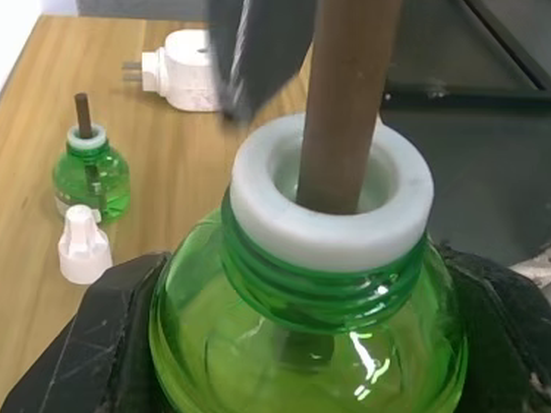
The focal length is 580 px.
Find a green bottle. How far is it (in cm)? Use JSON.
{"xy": [308, 340], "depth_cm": 6.7}
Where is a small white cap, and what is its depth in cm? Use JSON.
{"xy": [87, 259], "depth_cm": 29.0}
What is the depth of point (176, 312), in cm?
7.4
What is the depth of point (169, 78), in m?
0.420
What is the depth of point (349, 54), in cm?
5.7
